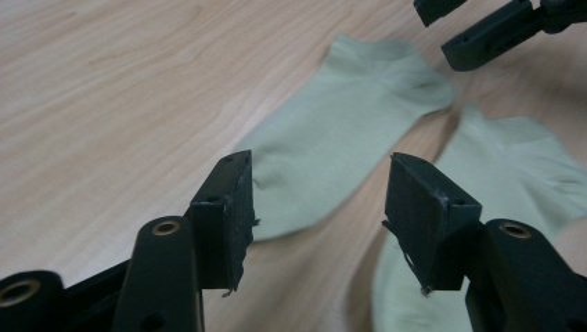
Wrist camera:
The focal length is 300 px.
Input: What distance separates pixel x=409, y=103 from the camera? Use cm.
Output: approximately 21.4 cm
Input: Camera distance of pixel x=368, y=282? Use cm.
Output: approximately 14.8 cm
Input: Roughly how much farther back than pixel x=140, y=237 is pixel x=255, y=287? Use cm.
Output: approximately 7.6 cm
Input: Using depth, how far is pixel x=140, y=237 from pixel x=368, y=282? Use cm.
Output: approximately 11.6 cm
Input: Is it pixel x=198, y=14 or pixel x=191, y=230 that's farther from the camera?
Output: pixel x=198, y=14
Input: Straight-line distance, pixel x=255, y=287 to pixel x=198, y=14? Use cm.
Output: approximately 21.8 cm
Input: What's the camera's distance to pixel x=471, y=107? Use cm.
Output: approximately 21.6 cm
